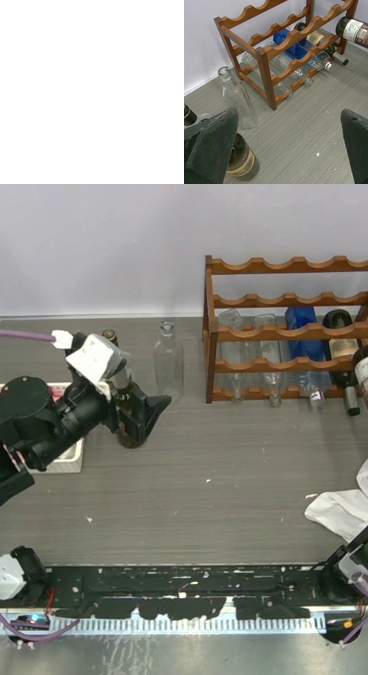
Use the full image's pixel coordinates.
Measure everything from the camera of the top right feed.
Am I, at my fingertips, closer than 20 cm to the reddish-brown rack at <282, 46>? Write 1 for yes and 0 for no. 0
